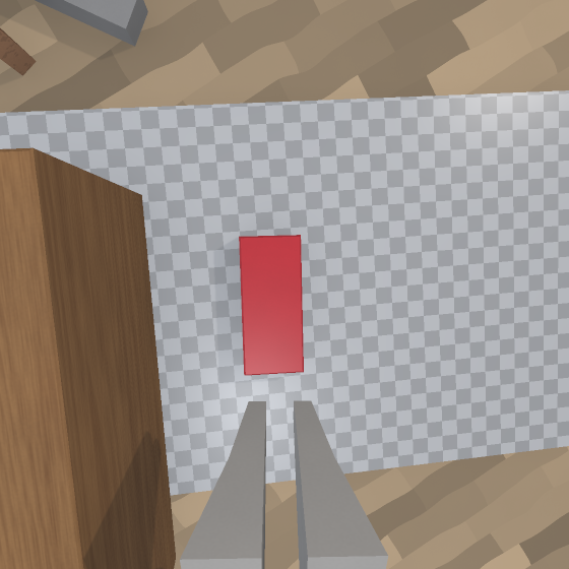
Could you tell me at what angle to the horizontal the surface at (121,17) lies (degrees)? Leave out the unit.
0
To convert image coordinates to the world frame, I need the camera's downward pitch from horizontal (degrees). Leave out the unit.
81
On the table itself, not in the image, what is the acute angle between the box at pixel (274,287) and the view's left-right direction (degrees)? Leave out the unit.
89
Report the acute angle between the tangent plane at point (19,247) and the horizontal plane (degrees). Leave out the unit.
0
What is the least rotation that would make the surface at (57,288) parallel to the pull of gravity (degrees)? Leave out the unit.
0
